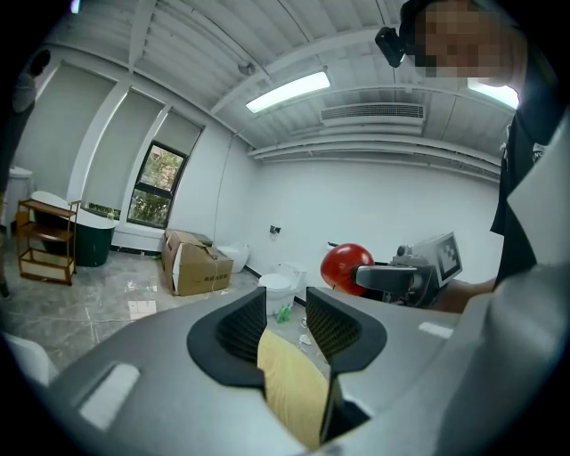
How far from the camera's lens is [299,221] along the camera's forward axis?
90.80 inches

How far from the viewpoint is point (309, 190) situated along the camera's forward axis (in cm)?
233.1

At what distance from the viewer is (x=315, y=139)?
6.128 ft

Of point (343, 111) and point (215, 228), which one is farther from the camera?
point (215, 228)

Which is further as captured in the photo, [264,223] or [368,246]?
[264,223]

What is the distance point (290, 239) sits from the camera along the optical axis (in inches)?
91.63

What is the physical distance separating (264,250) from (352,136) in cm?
242.6

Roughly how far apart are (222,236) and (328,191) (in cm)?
232.2

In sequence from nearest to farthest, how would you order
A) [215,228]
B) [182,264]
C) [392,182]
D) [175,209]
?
[182,264], [392,182], [175,209], [215,228]

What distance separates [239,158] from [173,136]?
1.413 meters

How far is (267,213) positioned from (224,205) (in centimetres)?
94.1

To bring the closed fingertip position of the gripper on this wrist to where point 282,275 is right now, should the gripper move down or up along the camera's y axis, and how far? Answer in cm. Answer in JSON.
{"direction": "down", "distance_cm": 68.8}

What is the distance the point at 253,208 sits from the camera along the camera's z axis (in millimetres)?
2991

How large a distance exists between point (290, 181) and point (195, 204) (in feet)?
6.242

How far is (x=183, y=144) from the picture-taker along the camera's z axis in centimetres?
188.7

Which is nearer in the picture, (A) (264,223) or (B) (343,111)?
(B) (343,111)

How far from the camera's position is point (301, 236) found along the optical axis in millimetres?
2229

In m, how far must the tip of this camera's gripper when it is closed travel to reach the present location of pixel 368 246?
1.928

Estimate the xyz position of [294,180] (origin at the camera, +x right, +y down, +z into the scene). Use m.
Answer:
(0.153, -0.865, 2.551)

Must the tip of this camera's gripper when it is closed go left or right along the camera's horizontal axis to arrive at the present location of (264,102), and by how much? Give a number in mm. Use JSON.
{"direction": "left", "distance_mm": 283}

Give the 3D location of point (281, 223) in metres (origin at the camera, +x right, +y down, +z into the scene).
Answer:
(-0.086, -0.009, 2.494)

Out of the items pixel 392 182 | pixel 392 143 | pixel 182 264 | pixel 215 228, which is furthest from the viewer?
pixel 215 228

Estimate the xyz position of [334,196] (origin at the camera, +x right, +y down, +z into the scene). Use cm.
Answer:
(77.2, -45.3, 207.1)

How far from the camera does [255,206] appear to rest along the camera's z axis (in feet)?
9.751

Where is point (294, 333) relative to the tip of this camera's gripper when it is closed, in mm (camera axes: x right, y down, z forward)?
(81, 1188, 1167)

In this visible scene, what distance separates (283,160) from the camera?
2.732 metres

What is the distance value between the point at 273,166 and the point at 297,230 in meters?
1.659
